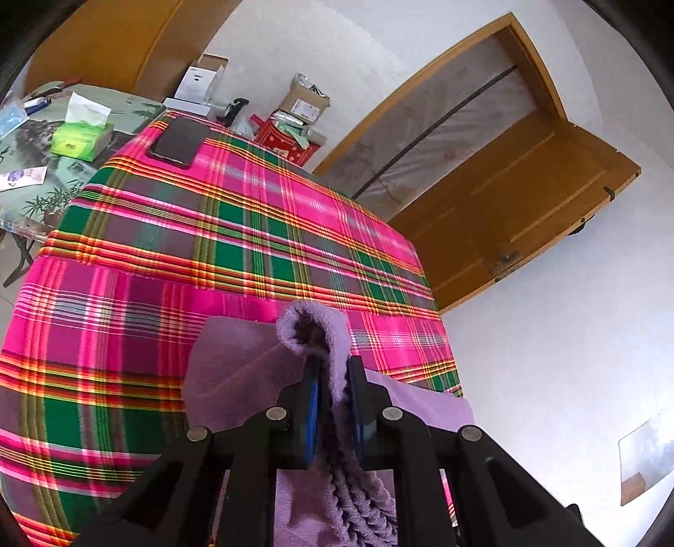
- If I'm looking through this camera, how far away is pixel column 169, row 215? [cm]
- about 25.2cm
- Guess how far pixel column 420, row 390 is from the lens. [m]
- about 0.374m
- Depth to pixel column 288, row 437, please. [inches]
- about 2.9in
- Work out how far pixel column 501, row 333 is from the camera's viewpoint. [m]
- about 1.218m
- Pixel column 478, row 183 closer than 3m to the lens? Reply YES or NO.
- YES
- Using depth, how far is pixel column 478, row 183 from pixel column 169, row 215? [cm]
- about 173.5cm
